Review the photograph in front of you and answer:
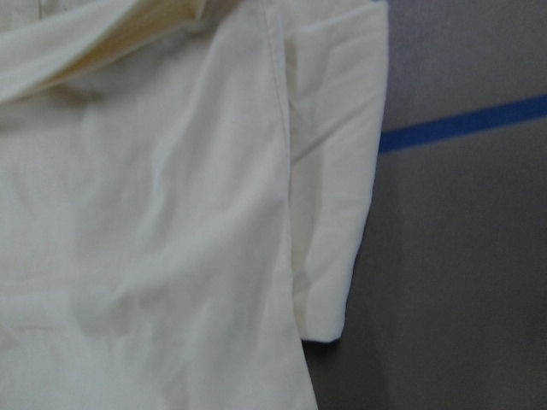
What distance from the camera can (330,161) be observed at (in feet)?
0.61

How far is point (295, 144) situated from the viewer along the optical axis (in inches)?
7.50

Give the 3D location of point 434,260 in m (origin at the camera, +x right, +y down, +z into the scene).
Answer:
(0.072, 0.026, 0.178)

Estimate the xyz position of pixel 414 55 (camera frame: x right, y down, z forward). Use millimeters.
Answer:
(65, -69, 185)

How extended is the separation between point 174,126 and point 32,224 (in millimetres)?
94

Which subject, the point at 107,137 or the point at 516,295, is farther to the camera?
the point at 107,137

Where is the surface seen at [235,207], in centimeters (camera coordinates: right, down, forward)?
(-1.9, 0.2, 18.8)

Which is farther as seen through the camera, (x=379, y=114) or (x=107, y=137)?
(x=107, y=137)

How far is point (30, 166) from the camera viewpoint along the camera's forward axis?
0.21 m

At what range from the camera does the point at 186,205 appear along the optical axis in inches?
7.62

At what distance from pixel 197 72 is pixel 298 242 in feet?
0.32

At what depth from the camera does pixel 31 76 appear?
217 mm

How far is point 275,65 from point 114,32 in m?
0.09

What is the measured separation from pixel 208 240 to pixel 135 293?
4.5cm

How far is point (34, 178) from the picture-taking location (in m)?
0.21

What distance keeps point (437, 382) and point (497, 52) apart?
15.1cm

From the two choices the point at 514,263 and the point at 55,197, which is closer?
the point at 514,263

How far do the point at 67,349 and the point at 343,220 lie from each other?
0.15m

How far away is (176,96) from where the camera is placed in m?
0.20

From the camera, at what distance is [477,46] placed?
7.10 inches

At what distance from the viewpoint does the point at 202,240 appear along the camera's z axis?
0.19m
